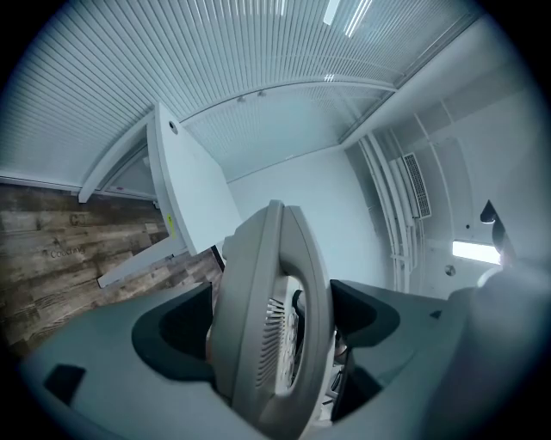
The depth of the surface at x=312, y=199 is 171.8 centimeters.
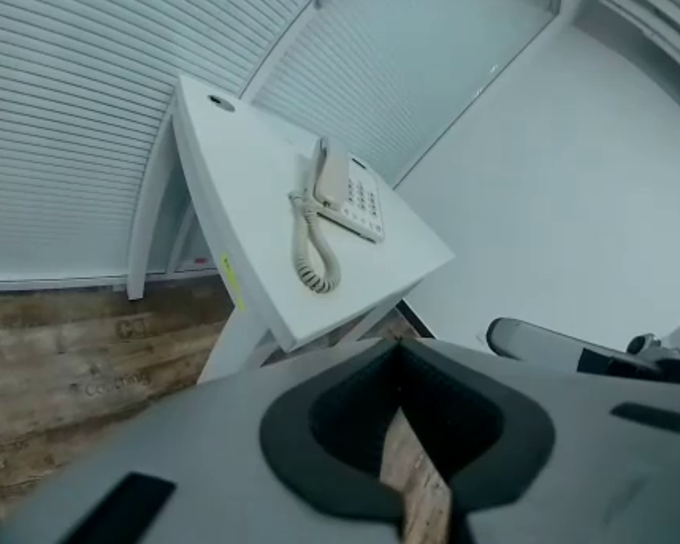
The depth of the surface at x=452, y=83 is 84.1 centimeters.
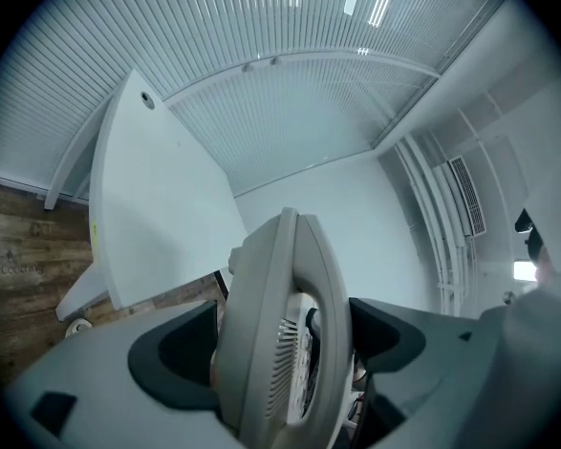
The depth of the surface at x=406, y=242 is 150.2 centimeters.
